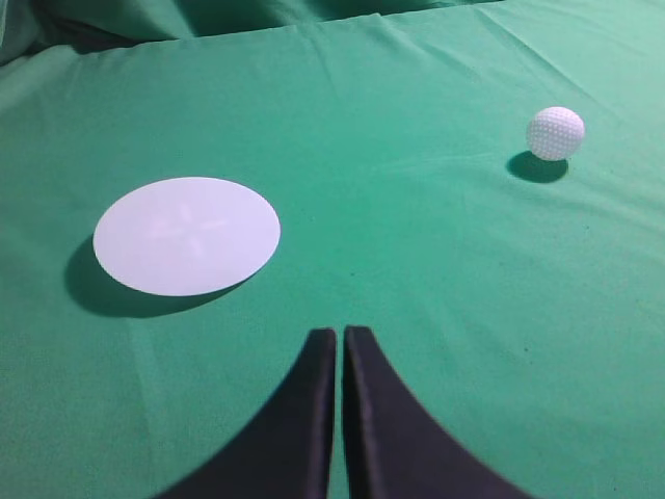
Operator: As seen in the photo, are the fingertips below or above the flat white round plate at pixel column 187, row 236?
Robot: below
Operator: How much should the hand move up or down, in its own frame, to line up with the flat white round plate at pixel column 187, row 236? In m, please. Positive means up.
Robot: -0.052
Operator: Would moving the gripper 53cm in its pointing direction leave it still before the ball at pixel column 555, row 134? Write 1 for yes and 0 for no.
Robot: 0
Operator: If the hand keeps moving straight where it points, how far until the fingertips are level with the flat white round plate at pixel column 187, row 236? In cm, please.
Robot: 21.5
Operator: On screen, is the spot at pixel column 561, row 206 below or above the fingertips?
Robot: above
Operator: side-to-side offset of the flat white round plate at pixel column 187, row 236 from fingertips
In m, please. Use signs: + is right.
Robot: -0.100
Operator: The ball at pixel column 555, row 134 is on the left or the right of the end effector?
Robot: right
